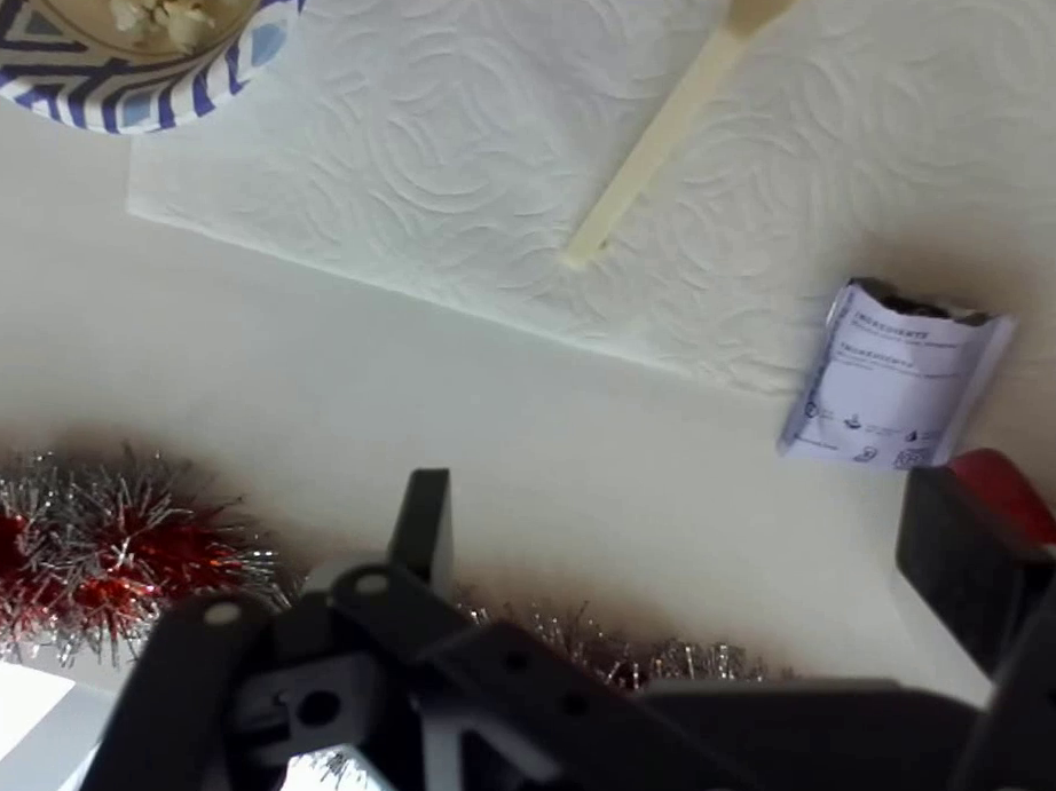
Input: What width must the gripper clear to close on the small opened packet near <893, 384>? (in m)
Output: ~0.058 m.
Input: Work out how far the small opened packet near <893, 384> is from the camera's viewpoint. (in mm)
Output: ~286 mm.
